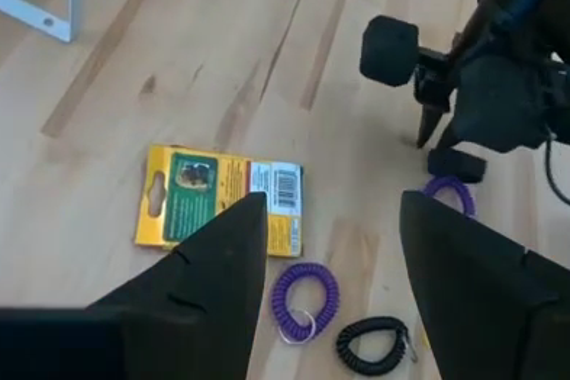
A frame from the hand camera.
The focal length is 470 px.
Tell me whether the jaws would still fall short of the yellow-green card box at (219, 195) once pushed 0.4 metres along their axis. no
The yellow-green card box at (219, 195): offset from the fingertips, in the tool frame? Move 2.5 inches to the left, 4.1 inches down and 7.8 inches forward.
